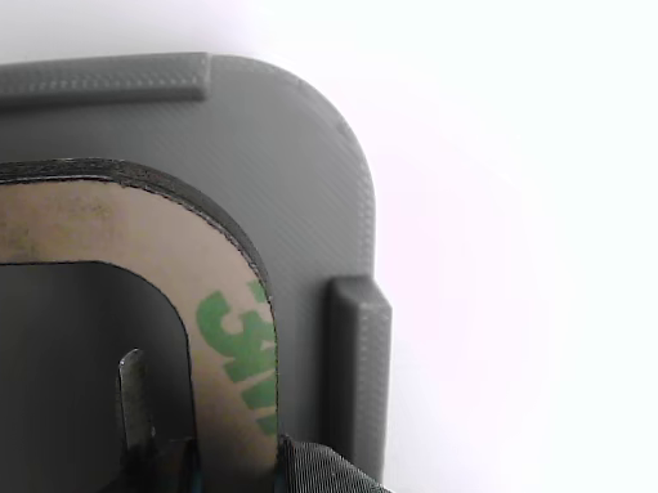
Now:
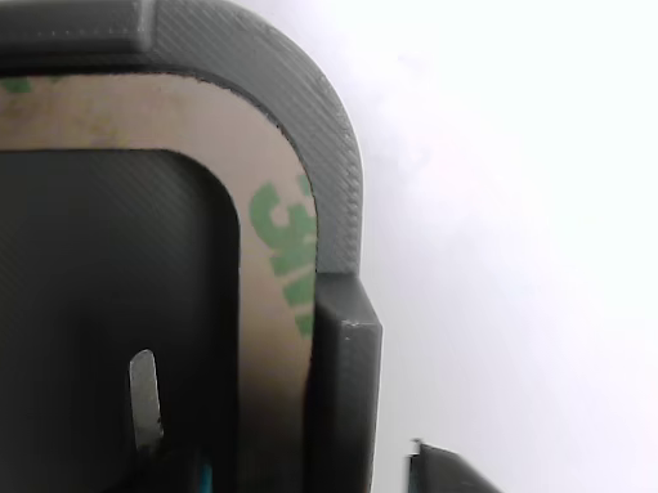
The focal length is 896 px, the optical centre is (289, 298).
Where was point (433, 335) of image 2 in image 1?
[437, 343]
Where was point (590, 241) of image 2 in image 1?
[569, 257]
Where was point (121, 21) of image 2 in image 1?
[192, 72]
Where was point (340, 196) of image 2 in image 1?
[355, 212]
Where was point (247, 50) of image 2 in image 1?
[279, 99]
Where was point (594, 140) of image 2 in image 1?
[567, 170]
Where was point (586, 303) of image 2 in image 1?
[568, 311]
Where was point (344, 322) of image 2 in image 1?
[362, 305]
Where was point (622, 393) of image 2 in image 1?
[606, 391]
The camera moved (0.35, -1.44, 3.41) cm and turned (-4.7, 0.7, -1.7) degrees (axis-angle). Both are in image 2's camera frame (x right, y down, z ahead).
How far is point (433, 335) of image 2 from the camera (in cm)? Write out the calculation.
In image 1: (437, 343)
Lens distortion: small
Without the rotation = (437, 343) rotated by (4.7, -0.7, 1.7) degrees = (425, 274)
Parallax in y = 274 − 335 = -61 px
Pixels from centre = 274 − 298 = -24 px
Depth = (focal length × move down − pixels from centre × move ahead) ÷ parallax = (896 × (-1.44) − (-24) × 3.41) ÷ (-61) = (-1290.24 − (-81.84)) ÷ (-61) = -1208.4 ÷ (-61) = 19.8 cm
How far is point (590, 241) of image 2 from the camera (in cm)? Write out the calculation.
In image 1: (569, 257)
Lens distortion: too large to triangulate
Depth by eye ≈ 19.5 cm
